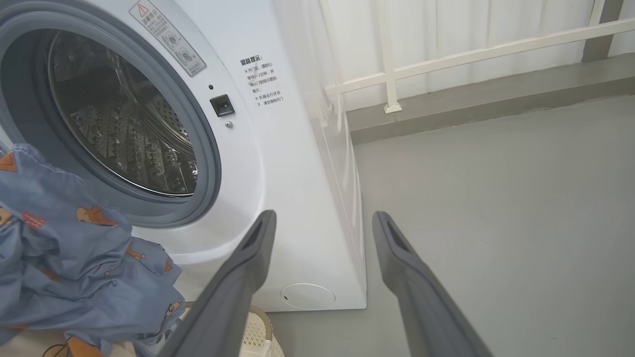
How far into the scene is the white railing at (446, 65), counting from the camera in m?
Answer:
0.854 m
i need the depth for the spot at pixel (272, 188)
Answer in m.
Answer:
0.302 m
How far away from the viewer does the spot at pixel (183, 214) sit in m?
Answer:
0.376 m
